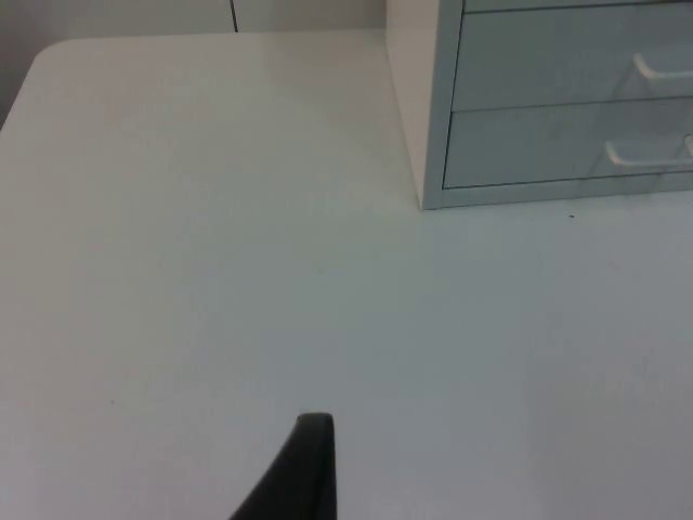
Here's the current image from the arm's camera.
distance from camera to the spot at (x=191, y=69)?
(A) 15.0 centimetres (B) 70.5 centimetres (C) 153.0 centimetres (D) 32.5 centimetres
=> (B) 70.5 centimetres
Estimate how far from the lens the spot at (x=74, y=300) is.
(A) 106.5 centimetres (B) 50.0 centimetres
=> (B) 50.0 centimetres
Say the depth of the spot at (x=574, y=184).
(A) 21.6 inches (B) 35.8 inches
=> (A) 21.6 inches
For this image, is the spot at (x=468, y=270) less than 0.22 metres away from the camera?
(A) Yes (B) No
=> (B) No
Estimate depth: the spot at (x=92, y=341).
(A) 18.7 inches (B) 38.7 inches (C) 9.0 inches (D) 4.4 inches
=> (A) 18.7 inches
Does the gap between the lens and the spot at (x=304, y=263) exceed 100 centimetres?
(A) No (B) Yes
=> (A) No
